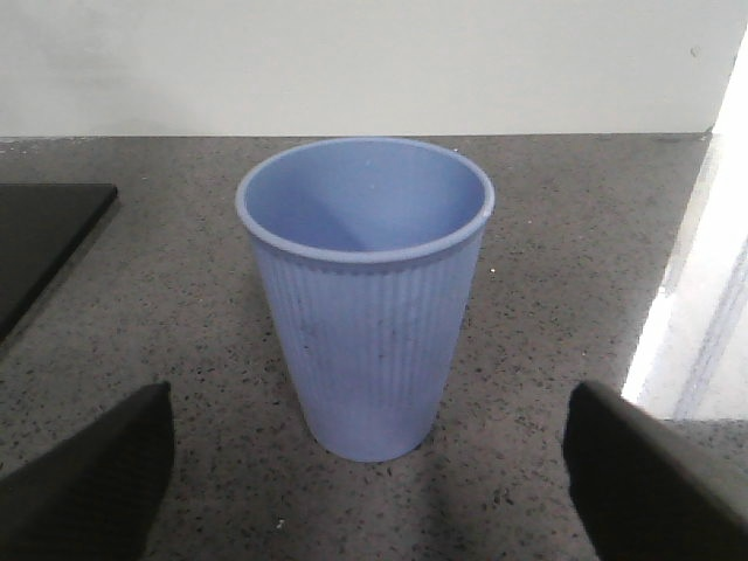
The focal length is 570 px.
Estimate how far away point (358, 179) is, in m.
0.220
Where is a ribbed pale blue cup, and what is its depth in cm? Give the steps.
Location: (367, 227)
Endpoints: (345, 138), (434, 415)
Span in pixels = √((434 - 345)² + (415 - 138)²) = 291 px
True span ≈ 11.1 cm
Depth = focal length · true span / span in pixels = 570 · 11.1 / 291 = 21.7 cm
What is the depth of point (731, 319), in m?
0.298
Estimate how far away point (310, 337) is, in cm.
18.0
